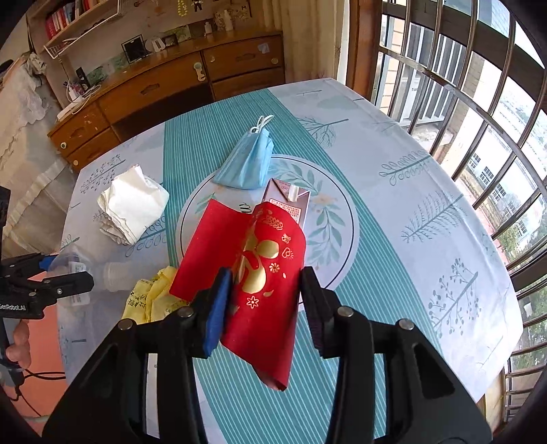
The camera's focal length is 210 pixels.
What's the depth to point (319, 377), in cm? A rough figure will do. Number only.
14
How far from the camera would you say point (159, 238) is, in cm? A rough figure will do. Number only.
24
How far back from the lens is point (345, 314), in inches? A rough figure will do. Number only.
3
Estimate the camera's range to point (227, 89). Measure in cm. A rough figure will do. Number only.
82
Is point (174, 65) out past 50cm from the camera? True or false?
true
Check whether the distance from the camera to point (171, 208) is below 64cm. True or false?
true
